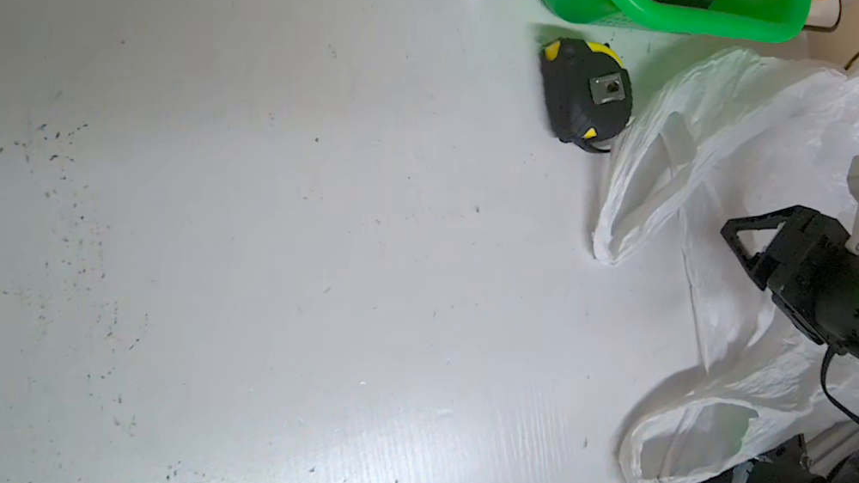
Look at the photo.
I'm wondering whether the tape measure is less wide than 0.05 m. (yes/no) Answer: no
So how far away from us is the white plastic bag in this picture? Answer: roughly 0.473 m
